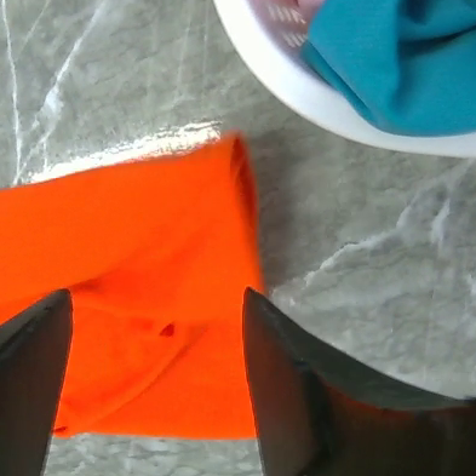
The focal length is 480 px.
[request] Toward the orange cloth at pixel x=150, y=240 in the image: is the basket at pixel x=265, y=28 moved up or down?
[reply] Down.
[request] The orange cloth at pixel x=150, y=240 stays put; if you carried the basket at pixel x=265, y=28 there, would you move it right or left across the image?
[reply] Left.
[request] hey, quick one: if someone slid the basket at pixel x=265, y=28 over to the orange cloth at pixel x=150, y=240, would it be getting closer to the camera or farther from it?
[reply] Farther.
